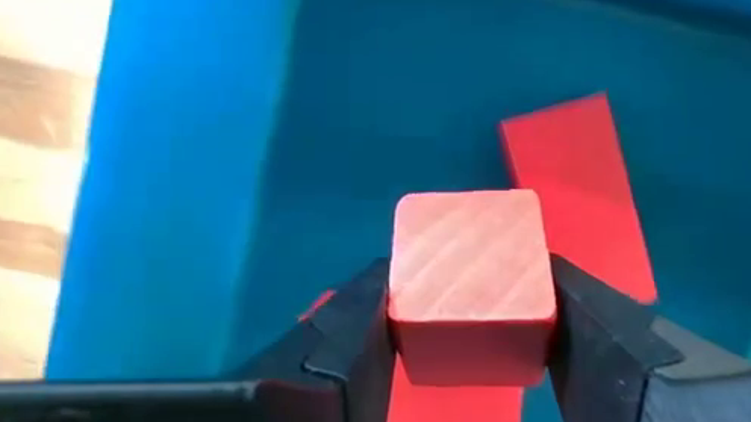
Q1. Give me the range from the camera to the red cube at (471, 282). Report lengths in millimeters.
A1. 87

